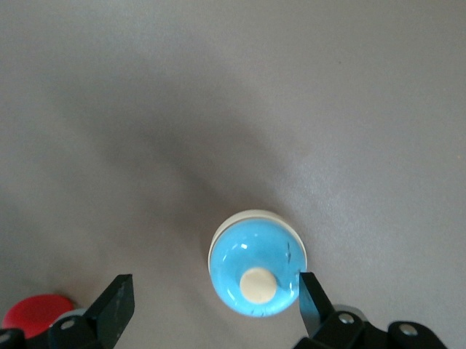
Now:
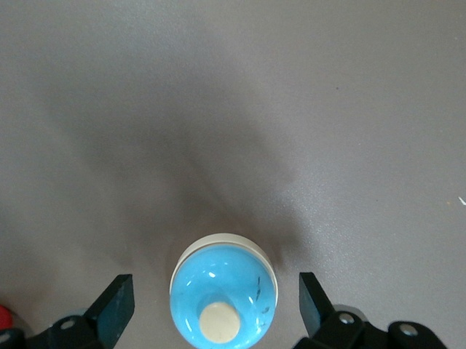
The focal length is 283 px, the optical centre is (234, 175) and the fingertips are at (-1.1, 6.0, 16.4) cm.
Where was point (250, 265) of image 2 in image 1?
[278, 233]
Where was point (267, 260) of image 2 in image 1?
[292, 228]
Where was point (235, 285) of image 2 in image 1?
[267, 252]
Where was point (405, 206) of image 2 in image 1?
[417, 165]
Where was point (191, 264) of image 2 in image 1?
[225, 240]
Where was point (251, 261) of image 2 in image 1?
[278, 230]
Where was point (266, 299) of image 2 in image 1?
[296, 261]
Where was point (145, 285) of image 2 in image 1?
[186, 264]
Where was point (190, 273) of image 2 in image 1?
[224, 248]
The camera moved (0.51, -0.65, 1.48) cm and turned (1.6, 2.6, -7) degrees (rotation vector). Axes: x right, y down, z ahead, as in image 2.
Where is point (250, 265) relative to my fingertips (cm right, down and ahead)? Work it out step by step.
In image 1: (278, 233)
Lens distortion: small
Corrected for the turn = (278, 233) rotated by (-1.6, -2.6, 7) degrees = (257, 245)
Parallax in y = 245 - 265 = -20 px
Pixels from centre = 245 - 175 = 70 px
Depth = (focal length × move down - pixels from centre × move ahead) / parallax = (283 × (-0.65) - 70 × 1.48) / (-20) = (-183.95 - 103.6) / (-20) = -287.55 / (-20) = 14.4 cm
Right of the camera = (x - centre x) × depth / focal length = (250 - 234) × 14.4 / 283 = 0.8 cm
Down from the camera = (y - centre y) × depth / focal length = (265 - 175) × 14.4 / 283 = 4.6 cm
Offset = (right, down, depth) - fingertips = (0.8, 4.6, 14.4) - (-1.1, 6.0, 16.4) = (1.9, -1.4, -2.0) cm
Between the fingers? maybe
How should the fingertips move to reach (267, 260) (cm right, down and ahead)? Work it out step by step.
In image 1: (292, 228)
Lens distortion: small
Corrected for the turn = (292, 228) rotated by (-1.6, -2.6, 7) degrees = (272, 242)
Parallax in y = 242 - 260 = -18 px
Pixels from centre = 242 - 175 = 67 px
Depth = (focal length × move down - pixels from centre × move ahead) / parallax = (283 × (-0.65) - 67 × 1.48) / (-18) = (-183.95 - 99.16) / (-18) = -283.11 / (-18) = 15.7 cm
Right of the camera = (x - centre x) × depth / focal length = (267 - 234) × 15.7 / 283 = 1.8 cm
Down from the camera = (y - centre y) × depth / focal length = (260 - 175) × 15.7 / 283 = 4.7 cm
Offset = (right, down, depth) - fingertips = (1.8, 4.7, 15.7) - (-1.1, 6.0, 16.4) = (2.9, -1.3, -0.7) cm
Between the fingers? maybe
